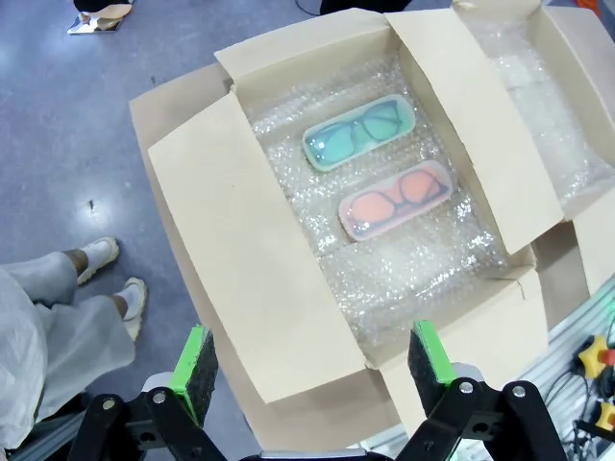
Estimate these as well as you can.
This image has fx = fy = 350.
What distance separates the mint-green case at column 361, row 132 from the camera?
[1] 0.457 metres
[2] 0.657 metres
[1] 0.457 metres
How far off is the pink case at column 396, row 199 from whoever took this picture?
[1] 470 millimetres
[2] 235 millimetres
[1] 470 millimetres
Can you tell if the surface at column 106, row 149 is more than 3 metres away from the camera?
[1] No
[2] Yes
[1] No
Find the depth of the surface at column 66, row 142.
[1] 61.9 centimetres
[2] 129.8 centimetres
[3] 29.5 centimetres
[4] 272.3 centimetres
[2] 129.8 centimetres
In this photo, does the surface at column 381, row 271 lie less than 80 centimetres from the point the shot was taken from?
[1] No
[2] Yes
[2] Yes
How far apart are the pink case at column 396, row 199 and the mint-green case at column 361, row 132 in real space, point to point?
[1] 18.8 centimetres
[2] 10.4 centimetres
[2] 10.4 centimetres
